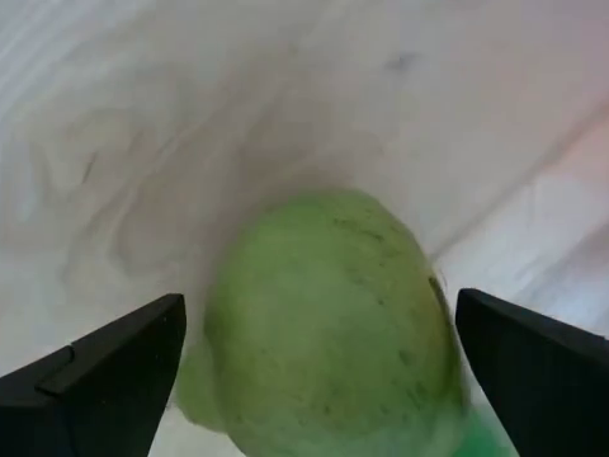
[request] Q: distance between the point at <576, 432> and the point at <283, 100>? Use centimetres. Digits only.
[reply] 10.2
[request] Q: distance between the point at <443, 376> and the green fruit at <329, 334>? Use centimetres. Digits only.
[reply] 3.0
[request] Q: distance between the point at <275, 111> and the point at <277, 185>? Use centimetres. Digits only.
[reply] 2.3
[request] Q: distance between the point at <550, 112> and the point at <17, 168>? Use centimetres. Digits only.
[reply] 17.0
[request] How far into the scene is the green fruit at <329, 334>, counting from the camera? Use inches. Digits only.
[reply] 3.8
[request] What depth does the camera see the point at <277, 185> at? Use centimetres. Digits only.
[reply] 13.2
